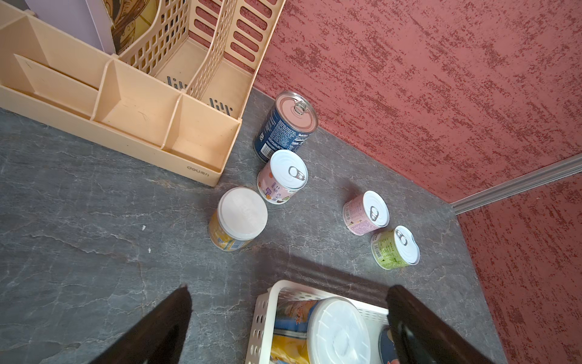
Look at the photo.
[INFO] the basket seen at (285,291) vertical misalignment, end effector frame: down: 13 cm
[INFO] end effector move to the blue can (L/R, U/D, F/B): right: 0 cm, up: 1 cm and forward: 27 cm
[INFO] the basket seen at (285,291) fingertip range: 17 cm
